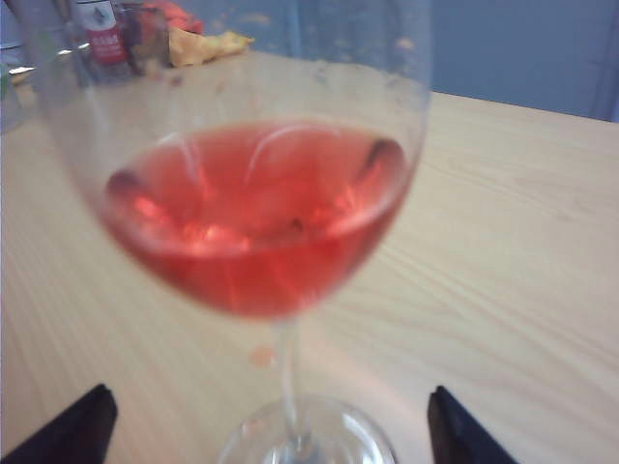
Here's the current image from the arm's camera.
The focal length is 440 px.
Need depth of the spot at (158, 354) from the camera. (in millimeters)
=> 233 mm.
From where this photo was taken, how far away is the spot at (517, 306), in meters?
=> 0.244 m.
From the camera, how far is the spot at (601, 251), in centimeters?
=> 28.1 cm.
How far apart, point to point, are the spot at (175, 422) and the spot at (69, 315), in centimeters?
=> 11.4 cm.
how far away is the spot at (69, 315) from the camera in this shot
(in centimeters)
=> 26.6 cm.
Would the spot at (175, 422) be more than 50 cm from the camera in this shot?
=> No.
